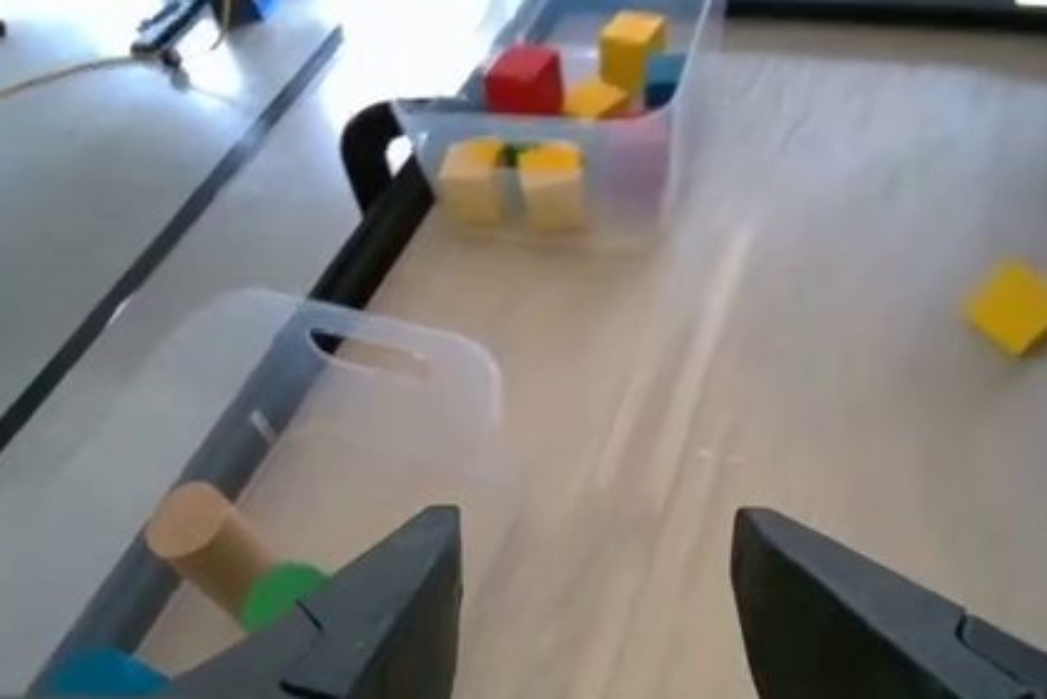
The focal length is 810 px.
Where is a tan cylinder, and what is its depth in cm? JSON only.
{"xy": [201, 537], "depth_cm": 27.9}
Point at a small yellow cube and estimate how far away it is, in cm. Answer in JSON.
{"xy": [1025, 311], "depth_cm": 33.2}
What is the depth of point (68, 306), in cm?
184.0
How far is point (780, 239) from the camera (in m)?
0.399
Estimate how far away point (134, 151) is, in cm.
218.9
